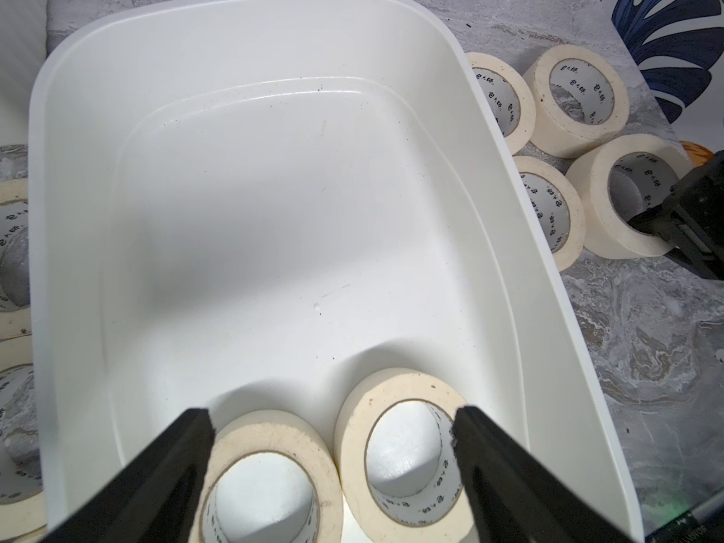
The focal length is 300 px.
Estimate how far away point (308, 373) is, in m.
0.27
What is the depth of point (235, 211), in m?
0.29
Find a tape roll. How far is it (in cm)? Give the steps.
Pixel: (576, 85)
Opposite edges: (571, 45), (583, 153)
Size in the image = sqrt((583 - 571)^2 + (153 - 45)^2) = 109 px
Actual size: about 12.2 cm
Distance from the camera = focal length * actual size / size in the image = 300 * 12.2 / 109 = 33.6 cm
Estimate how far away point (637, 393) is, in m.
0.30
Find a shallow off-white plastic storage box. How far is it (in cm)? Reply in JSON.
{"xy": [286, 231], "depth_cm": 29.0}
